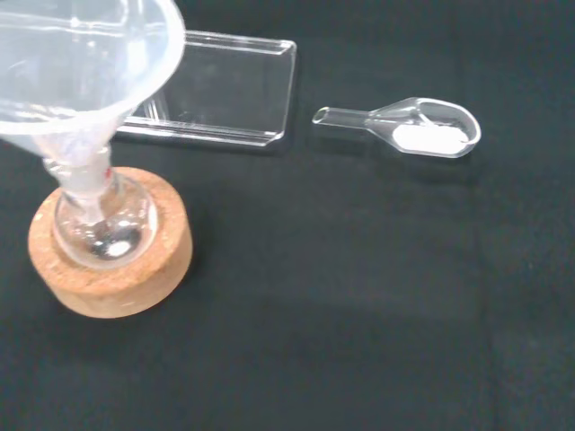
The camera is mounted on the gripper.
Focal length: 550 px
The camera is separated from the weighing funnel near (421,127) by 0.365 meters.
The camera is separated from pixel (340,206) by 0.341 meters.
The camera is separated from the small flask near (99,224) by 0.263 meters.
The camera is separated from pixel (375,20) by 0.442 meters.
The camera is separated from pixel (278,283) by 0.310 meters.
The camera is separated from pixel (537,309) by 0.307 meters.
